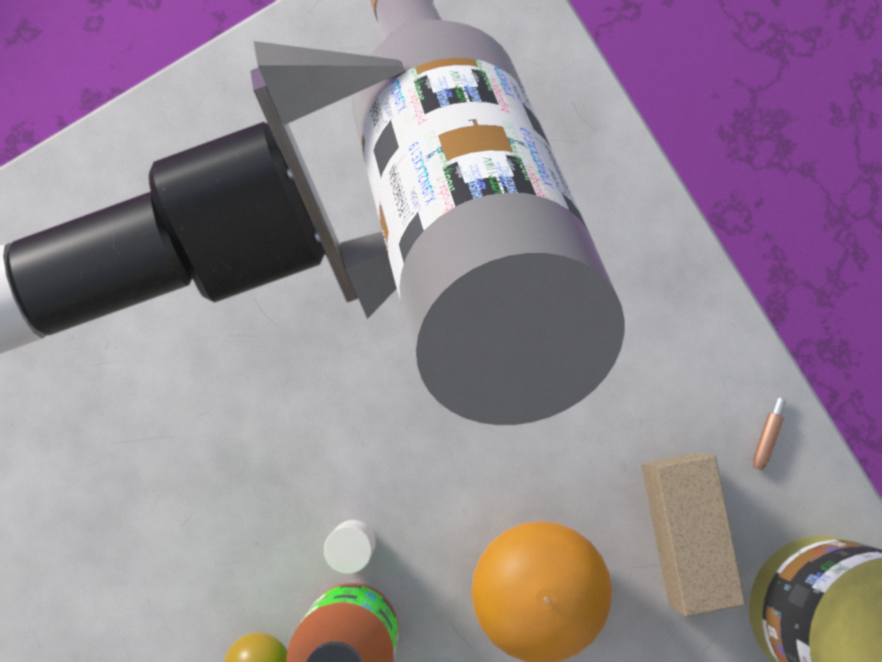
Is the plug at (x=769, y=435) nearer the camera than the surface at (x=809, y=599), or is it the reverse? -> the surface at (x=809, y=599)
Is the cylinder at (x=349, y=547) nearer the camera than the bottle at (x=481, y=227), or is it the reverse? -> the bottle
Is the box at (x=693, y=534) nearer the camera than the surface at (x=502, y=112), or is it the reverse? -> the surface at (x=502, y=112)
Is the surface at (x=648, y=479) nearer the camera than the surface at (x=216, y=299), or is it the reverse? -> the surface at (x=216, y=299)
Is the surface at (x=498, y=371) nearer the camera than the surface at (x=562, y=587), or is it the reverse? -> the surface at (x=498, y=371)
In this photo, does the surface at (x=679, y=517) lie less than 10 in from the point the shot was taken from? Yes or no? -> no
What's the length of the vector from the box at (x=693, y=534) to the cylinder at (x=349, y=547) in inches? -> 7.6 in
